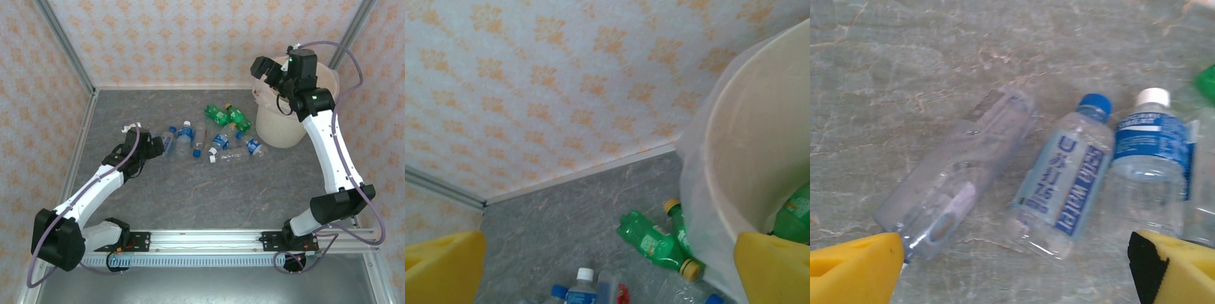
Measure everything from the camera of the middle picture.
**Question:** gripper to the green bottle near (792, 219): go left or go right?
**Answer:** right

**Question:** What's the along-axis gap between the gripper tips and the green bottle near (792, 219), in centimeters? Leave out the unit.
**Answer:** 19.2

